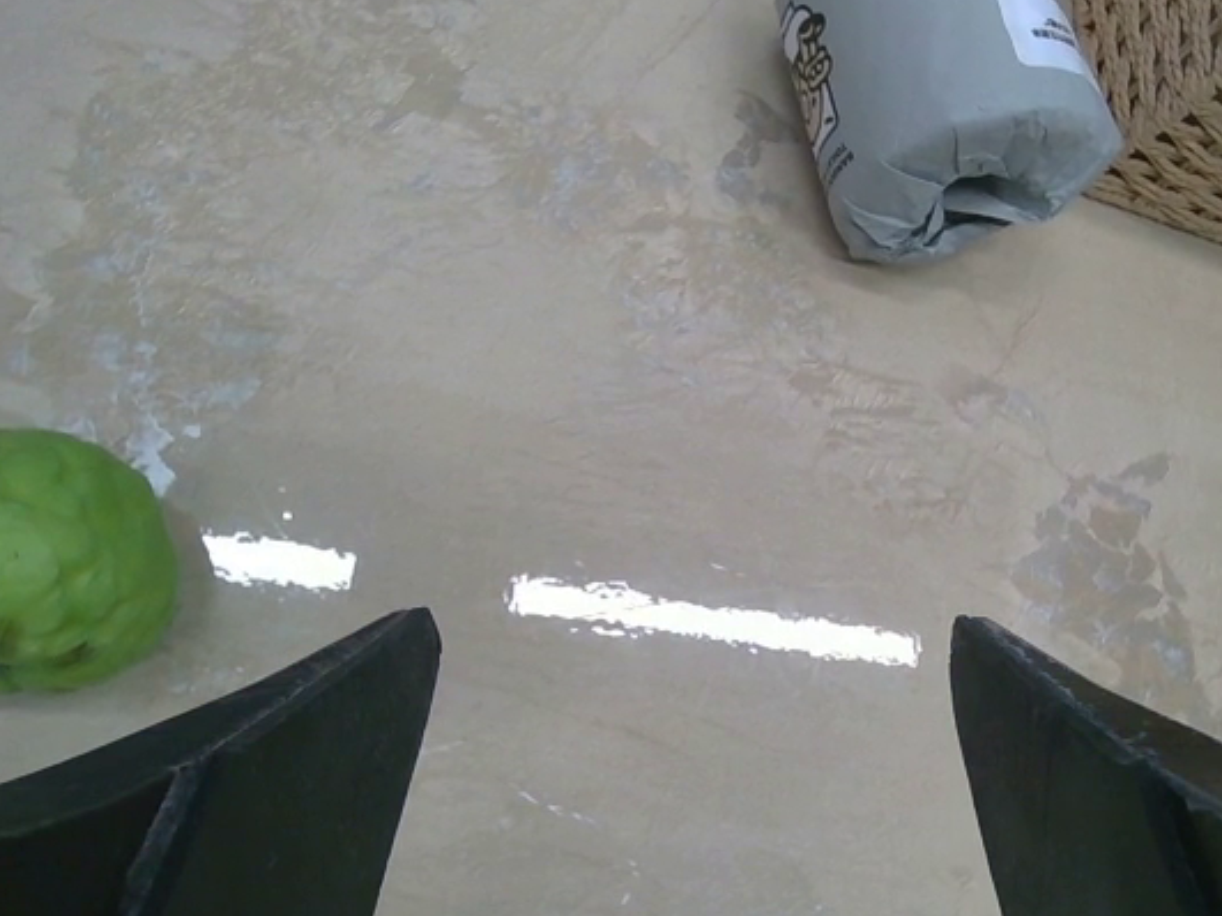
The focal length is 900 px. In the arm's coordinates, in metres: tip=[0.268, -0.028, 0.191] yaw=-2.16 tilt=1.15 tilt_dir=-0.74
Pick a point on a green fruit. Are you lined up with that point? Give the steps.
Green fruit: pixel (70, 560)
Where the gripper would land if lowered vertically: (545, 693)
Gap right in the image: about -0.126 m
Gap up in the image: about 0.024 m
Image right, in the arm's axes = (cos(yaw), sin(yaw)) = (cos(-2.16), sin(-2.16)) = (-0.556, -0.831)
Image up, in the arm's axes = (-sin(yaw), cos(yaw)) = (0.831, -0.556)
Move = gap right * image right + gap up * image up = -0.126 * (-0.556, -0.831) + 0.024 * (0.831, -0.556) = (0.090, 0.091) m
Target = tip + move = (0.268, -0.028) + (0.090, 0.091) = (0.358, 0.063) m
Length of the move = sqrt(0.090^2 + 0.091^2) = 0.128 m
Lined up (within 0.02 m)? 0.128 >= 0.02, so no
